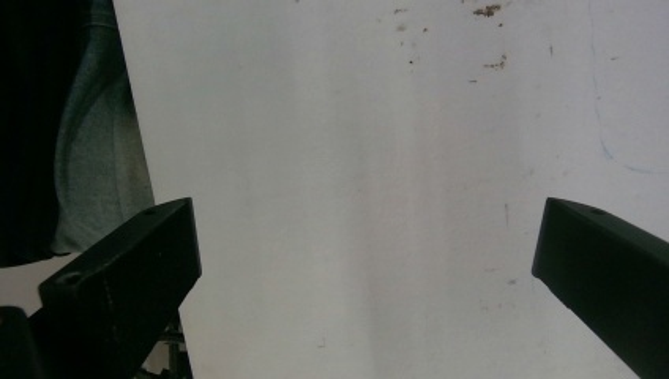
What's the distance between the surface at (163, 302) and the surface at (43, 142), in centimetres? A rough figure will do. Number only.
31
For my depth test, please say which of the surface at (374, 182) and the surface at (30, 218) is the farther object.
surface at (30, 218)
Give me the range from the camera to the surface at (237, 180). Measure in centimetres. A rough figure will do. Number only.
23
